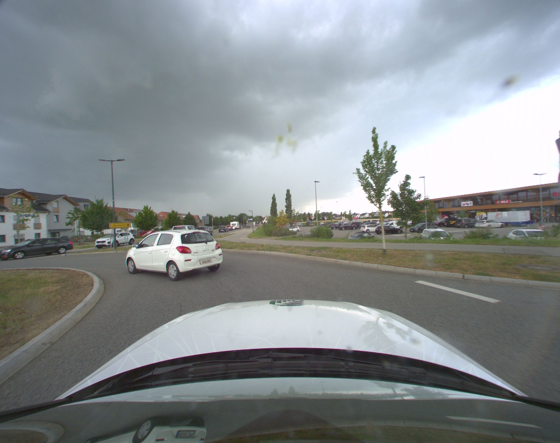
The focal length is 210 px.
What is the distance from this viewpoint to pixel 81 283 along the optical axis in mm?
5973

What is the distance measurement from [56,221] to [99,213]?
18366mm

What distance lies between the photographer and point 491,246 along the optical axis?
1012 cm

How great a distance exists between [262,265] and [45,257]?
69.8 ft

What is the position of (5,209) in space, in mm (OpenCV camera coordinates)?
(-41626, -1572, 31285)

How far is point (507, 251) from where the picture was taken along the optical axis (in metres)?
8.59

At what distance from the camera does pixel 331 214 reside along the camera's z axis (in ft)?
235

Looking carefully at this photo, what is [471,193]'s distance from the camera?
62403mm

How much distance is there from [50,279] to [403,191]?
20254 mm

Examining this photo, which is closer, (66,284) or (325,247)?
(66,284)

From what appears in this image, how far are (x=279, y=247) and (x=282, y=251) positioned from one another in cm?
147

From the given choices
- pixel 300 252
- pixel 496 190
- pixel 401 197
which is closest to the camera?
pixel 300 252

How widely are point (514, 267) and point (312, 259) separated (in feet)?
20.2

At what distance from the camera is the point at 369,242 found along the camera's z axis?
45.1ft

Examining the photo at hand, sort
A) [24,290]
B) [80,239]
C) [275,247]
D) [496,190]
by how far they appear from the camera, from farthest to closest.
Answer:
[496,190] > [80,239] > [275,247] > [24,290]

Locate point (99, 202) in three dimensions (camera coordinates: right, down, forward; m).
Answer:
(-27.66, -2.68, 31.49)

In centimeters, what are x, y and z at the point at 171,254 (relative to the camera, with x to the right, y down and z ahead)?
(-329, 98, 612)

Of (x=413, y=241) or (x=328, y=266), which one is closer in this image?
(x=328, y=266)

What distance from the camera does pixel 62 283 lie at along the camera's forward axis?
20.5ft

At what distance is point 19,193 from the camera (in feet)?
108

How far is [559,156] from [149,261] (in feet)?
38.2

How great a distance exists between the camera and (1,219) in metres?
31.1
